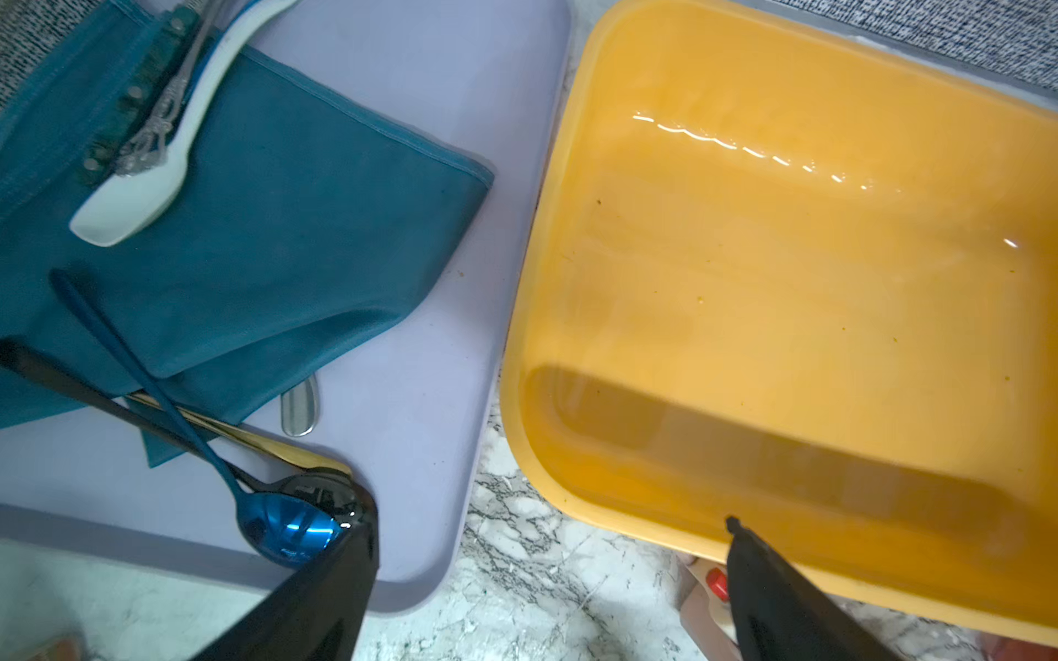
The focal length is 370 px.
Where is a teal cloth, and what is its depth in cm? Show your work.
Pixel: (299, 246)
Edge pixels: (123, 393), (286, 67)
Size in the image = √((286 − 123)² + (393 − 67)²) = 364 px
Actual size ≈ 19.5 cm
Distance from the camera = focal length × actual size / size in the image = 370 × 19.5 / 364 = 19.8 cm
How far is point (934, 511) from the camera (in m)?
0.237
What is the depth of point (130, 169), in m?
0.202
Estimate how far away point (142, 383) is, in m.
0.190
